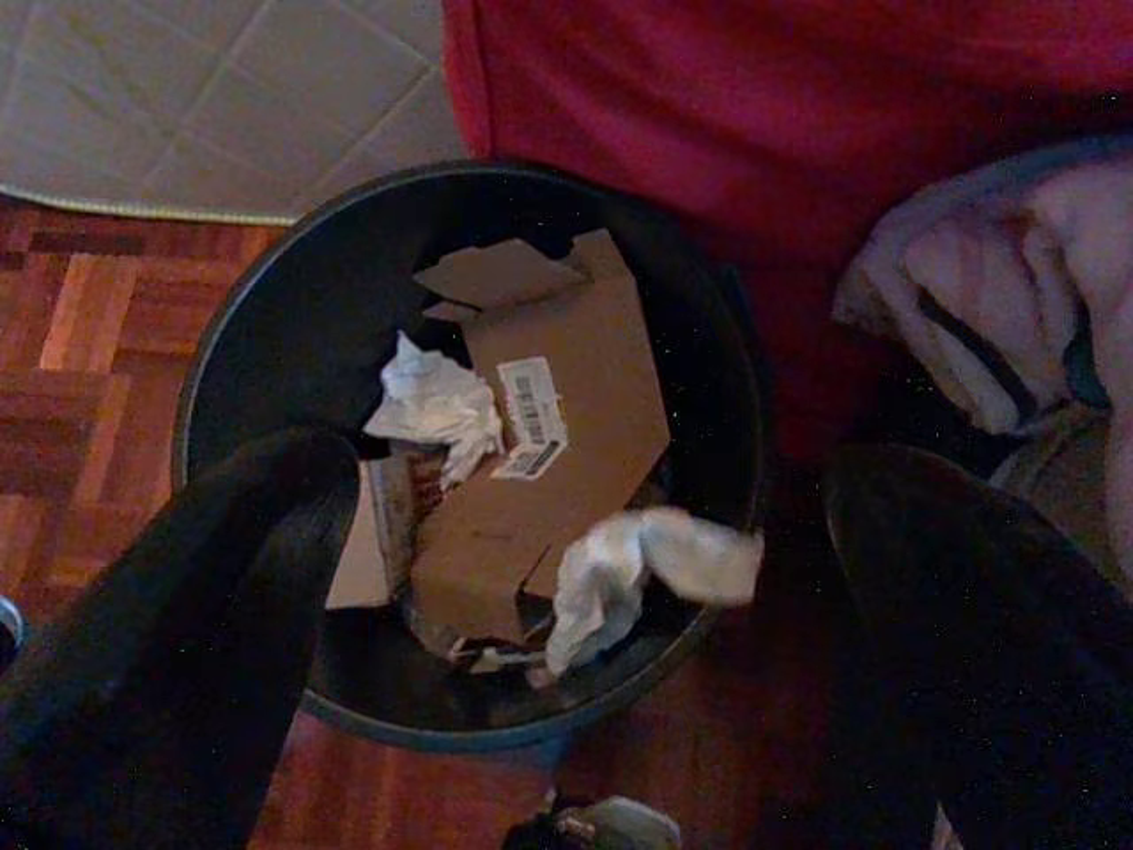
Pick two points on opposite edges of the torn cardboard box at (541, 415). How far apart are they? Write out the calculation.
Actual size: about 18.8 cm
Edge pixels: (537, 623), (545, 260)
Size in the image = sqrt((545 - 537)^2 + (623 - 260)^2) = 363 px
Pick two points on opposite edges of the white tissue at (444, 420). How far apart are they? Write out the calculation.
Actual size: about 8.5 cm
Edge pixels: (380, 373), (487, 452)
Size in the image = sqrt((487 - 380)^2 + (452 - 373)^2) = 133 px
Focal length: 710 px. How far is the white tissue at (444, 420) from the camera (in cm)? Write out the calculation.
Distance from the camera = focal length * actual size / size in the image = 710 * 8.5 / 133 = 45.4 cm
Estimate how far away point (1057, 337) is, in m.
0.262
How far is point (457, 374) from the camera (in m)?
0.465
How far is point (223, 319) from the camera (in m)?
0.332
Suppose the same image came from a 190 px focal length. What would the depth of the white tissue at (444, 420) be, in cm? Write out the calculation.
Distance from the camera = focal length * actual size / size in the image = 190 * 8.5 / 133 = 12.1 cm
